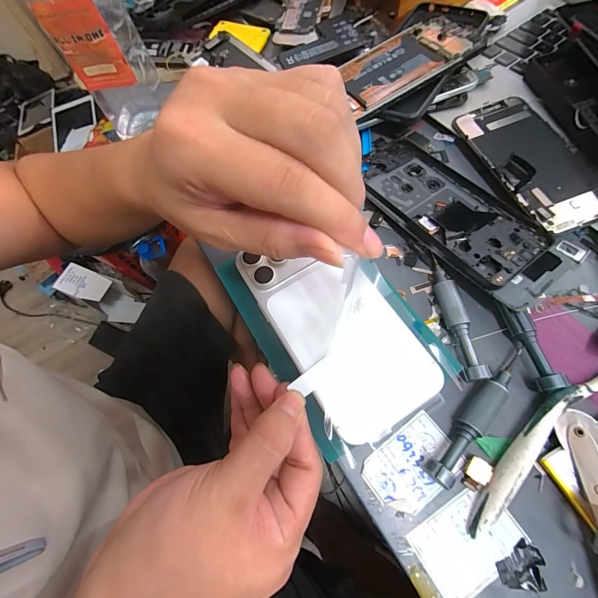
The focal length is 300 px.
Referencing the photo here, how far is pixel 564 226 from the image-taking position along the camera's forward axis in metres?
0.234

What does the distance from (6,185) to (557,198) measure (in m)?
0.474

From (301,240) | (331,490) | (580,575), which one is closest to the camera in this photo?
(301,240)

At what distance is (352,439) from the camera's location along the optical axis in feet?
0.592

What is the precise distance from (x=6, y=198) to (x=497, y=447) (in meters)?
0.433

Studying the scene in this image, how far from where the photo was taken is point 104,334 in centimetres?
105.4

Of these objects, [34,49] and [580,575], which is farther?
[34,49]

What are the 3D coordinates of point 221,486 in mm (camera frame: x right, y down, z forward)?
(-38, 93, 150)

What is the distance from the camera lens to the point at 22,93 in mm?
1309

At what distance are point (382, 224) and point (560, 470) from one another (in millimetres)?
206

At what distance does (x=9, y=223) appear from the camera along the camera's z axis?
0.866 feet

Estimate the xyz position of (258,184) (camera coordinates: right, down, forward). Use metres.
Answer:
(-0.016, -0.045, 0.118)

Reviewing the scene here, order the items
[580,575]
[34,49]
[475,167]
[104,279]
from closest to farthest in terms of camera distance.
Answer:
[580,575], [475,167], [104,279], [34,49]

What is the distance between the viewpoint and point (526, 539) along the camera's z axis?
175 millimetres

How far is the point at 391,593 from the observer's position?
402 millimetres

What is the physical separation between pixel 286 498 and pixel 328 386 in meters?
0.066

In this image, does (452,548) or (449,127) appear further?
(449,127)

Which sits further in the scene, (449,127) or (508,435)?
(449,127)

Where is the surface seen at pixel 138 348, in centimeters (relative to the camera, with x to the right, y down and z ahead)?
(-25.3, 7.7, 47.8)

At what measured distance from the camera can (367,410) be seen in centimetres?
18.7

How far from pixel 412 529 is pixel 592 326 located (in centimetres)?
18.9

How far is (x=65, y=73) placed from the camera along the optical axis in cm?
160.4

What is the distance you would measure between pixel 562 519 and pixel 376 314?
159 millimetres
